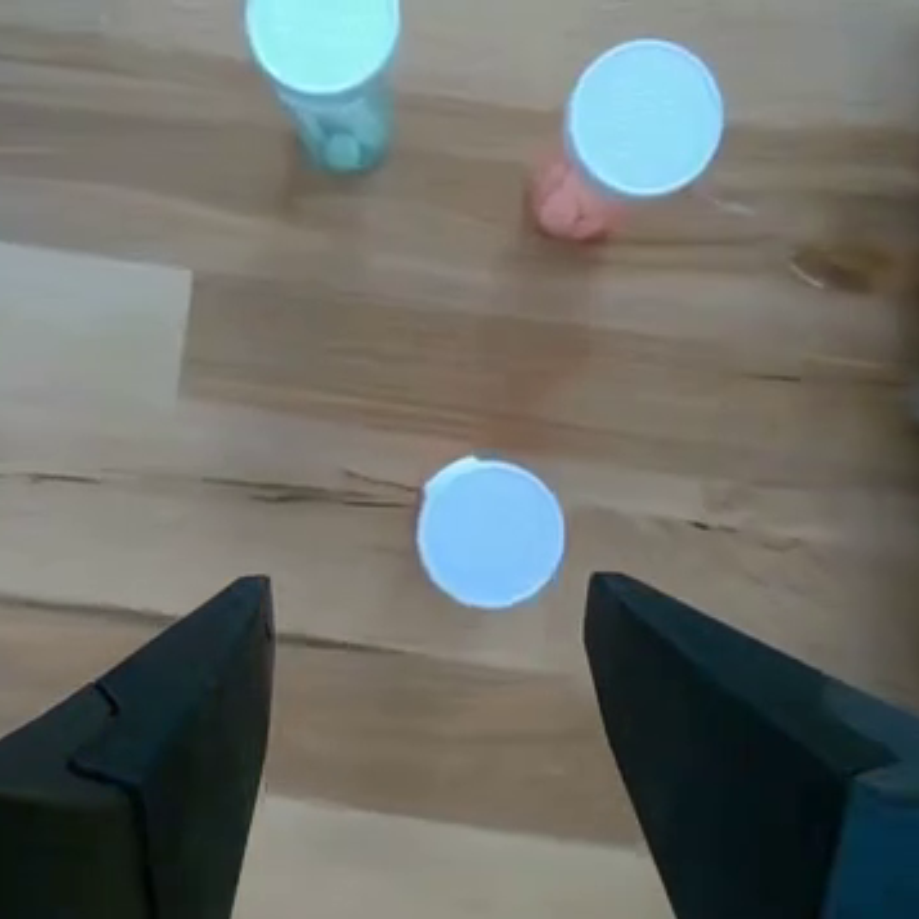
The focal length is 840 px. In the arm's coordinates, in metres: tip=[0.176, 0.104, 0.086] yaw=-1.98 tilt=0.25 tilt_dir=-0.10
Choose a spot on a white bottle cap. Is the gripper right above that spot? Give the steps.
White bottle cap: at (323, 39)
Where the gripper would land: (438, 485)
Offset right in the picture ≈ -0.021 m
Offset up in the picture ≈ 0.087 m
Picture right, in the arm's axes = (cos(yaw), sin(yaw)) = (cos(-1.98), sin(-1.98)) = (-0.398, -0.917)
Picture up, in the arm's axes = (-sin(yaw), cos(yaw)) = (0.917, -0.398)
Move = offset right × picture right + offset up × picture up = -0.021 × (-0.398, -0.917) + 0.087 × (0.917, -0.398) = (0.088, -0.015) m
Target = tip + move = (0.176, 0.104) + (0.088, -0.015) = (0.264, 0.089) m
Distance to move = √(0.088² + (-0.015)²) = 0.089 m
Lined up (within 0.02 m)? 0.089 ≥ 0.02, so no
